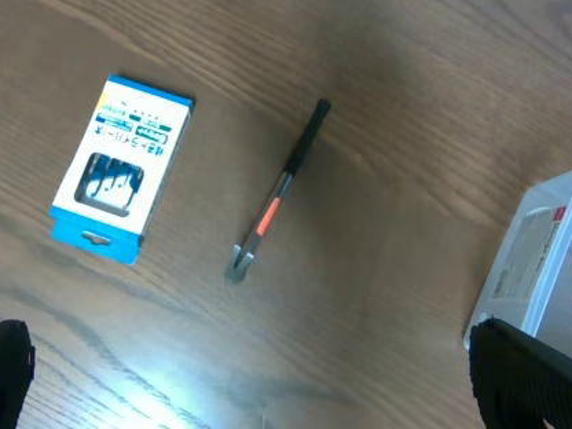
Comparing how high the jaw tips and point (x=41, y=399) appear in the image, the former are higher.
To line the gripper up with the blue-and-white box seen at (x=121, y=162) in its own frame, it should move 11.1 centimeters to the left and 8.0 centimeters down.
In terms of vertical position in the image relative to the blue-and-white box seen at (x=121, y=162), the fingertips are further down.
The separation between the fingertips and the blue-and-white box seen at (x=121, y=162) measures 30.6 centimeters.
